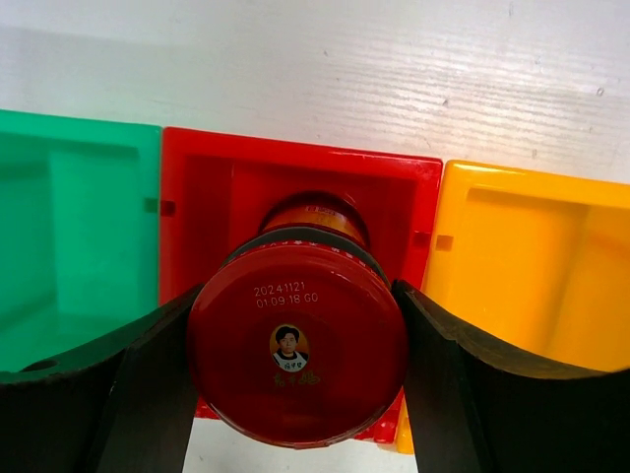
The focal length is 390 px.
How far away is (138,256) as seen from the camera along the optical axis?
0.859 ft

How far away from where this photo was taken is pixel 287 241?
104mm

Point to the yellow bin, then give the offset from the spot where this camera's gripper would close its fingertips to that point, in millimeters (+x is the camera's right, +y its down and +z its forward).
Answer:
(532, 177), offset (93, -44, 9)

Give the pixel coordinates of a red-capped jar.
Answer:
(297, 355)

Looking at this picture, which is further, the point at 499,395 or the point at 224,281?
the point at 224,281

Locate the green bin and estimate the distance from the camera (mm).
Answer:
(59,128), 170 mm

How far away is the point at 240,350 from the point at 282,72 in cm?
18.1

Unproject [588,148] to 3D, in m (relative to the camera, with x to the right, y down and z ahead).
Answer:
(0.160, -0.054, 0.227)

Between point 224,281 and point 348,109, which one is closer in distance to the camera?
point 224,281

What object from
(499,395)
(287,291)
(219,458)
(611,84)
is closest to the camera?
(499,395)

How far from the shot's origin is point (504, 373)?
6.1 centimetres

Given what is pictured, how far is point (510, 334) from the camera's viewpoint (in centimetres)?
25.2

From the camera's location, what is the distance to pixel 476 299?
0.249 m

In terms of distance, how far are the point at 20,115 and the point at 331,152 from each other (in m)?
0.138

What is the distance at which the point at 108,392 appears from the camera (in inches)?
2.87

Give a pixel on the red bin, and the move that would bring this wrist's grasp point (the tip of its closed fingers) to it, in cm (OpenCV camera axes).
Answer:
(197, 158), offset (-4.7, -5.5, 2.0)

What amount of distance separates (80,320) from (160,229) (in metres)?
0.153

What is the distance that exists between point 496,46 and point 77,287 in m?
0.308

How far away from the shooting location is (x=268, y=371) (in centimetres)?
10.6

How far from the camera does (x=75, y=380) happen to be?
0.207ft

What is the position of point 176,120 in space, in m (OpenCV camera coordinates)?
(-0.088, -0.074, 0.242)
